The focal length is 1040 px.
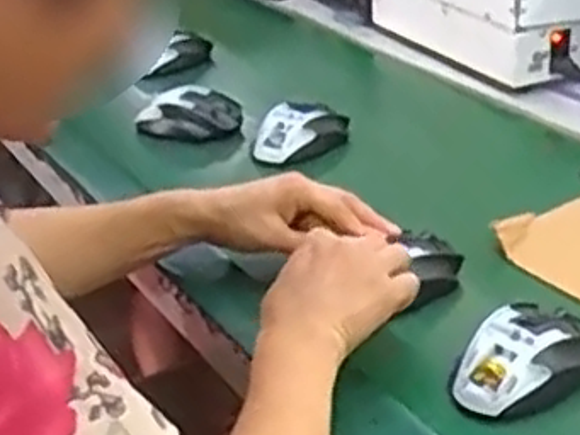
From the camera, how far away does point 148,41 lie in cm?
69.4

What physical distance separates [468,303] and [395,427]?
18.3 cm

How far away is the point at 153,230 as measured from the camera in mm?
815

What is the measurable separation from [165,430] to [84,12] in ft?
0.77

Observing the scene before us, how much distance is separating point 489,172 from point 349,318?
0.52m

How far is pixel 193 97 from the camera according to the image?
3.554 ft

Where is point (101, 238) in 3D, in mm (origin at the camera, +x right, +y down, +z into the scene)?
(-144, 16, 807)

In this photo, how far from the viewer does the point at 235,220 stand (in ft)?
2.62

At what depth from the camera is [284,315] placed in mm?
647

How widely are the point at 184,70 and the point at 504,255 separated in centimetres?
57.3

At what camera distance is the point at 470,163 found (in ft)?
3.71

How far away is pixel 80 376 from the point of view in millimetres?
445

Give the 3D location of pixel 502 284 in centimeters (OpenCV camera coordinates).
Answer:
(17.2, 5.4, 82.6)

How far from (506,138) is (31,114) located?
631mm

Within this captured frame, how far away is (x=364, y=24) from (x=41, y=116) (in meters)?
0.77

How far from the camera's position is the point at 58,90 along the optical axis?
2.073 feet

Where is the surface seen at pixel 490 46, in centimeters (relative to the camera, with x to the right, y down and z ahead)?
(21.6, -18.4, 110.3)

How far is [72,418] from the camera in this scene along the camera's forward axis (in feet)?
1.44
